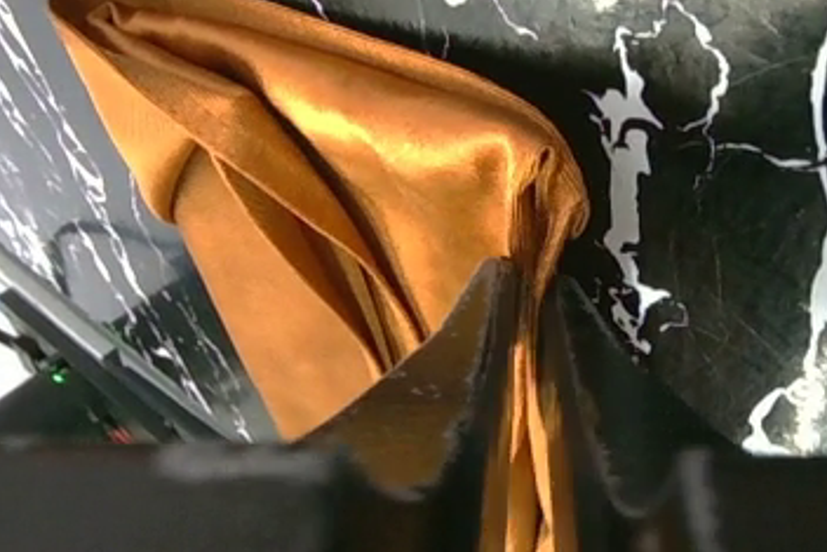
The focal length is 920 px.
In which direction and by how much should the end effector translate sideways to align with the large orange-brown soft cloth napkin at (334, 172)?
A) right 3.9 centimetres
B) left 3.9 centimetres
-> B)
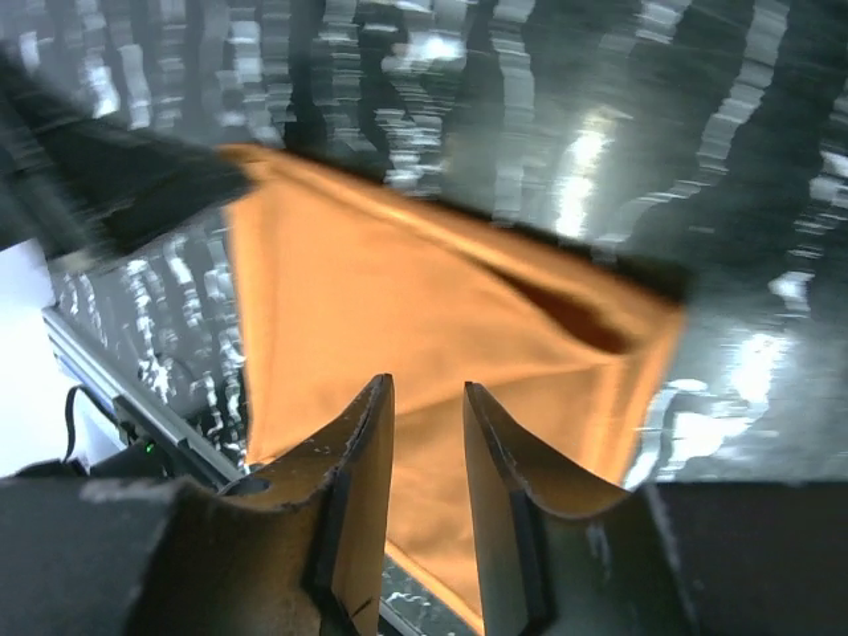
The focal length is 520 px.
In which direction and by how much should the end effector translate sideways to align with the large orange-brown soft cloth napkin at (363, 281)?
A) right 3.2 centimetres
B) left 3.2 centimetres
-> B)
